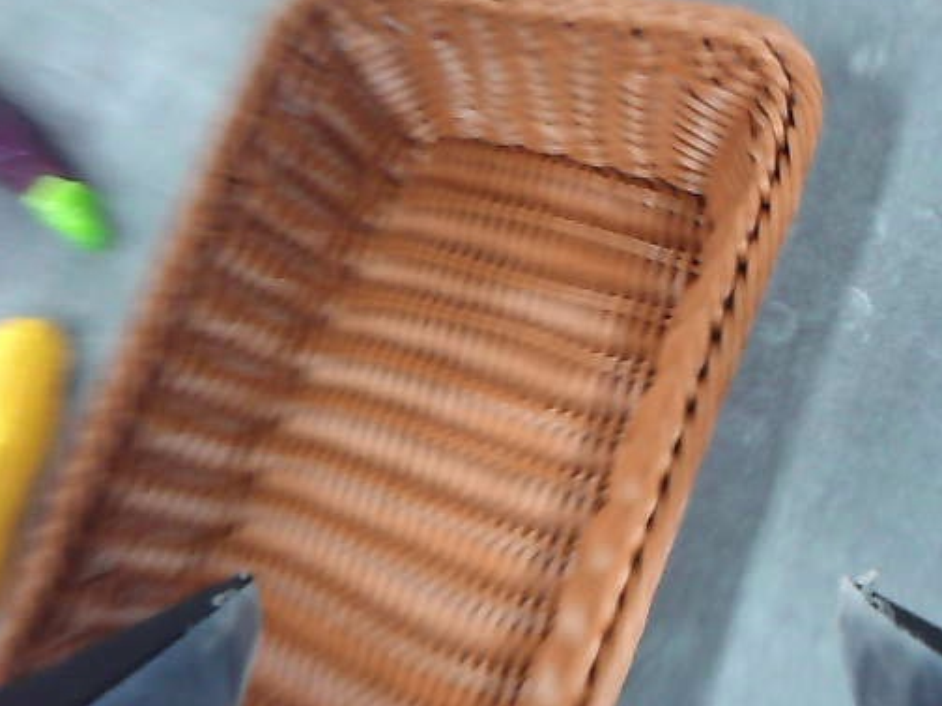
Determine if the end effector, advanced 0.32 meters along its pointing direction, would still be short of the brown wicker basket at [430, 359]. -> no
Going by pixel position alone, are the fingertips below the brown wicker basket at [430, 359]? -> yes
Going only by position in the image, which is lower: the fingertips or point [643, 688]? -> point [643, 688]
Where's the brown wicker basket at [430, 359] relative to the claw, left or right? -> left
